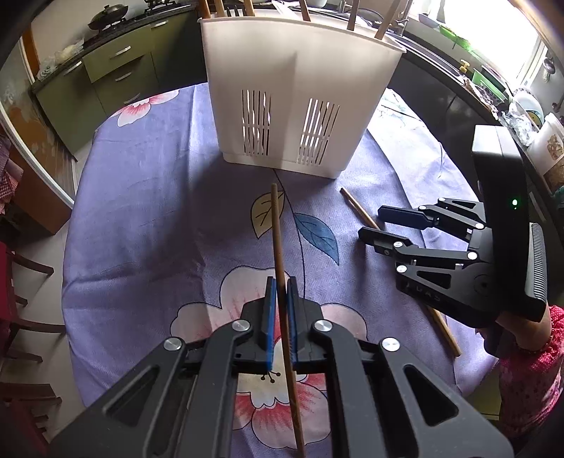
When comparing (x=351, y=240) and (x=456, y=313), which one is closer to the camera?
(x=456, y=313)

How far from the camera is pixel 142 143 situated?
235 mm

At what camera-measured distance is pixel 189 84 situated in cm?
139.4

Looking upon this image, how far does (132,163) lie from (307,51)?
23.9 centimetres

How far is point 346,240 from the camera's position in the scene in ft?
0.66

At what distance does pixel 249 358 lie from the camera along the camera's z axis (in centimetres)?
6.8

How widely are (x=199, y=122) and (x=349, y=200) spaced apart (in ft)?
0.72

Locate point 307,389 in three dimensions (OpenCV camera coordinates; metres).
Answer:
(0.023, 0.129, 0.142)

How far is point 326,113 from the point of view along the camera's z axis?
151 mm

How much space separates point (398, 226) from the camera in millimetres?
213

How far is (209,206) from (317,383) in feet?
0.62

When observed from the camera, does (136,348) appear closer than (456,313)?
No

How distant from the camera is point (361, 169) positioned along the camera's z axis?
0.24 meters

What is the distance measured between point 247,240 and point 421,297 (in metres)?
0.15

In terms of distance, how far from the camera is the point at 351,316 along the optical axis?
0.561ft

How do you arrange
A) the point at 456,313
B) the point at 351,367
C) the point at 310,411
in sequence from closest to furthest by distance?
the point at 351,367 → the point at 456,313 → the point at 310,411

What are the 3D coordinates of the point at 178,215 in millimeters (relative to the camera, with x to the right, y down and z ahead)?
(-99, -16, 196)

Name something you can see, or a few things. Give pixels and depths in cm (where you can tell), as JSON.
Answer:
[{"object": "brown wooden chopstick", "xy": [277, 240]}, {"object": "pink sleeve", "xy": [529, 370]}, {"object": "purple flowered tablecloth", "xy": [141, 211], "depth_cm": 19.4}, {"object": "white slotted utensil holder", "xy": [300, 95], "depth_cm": 14.0}]
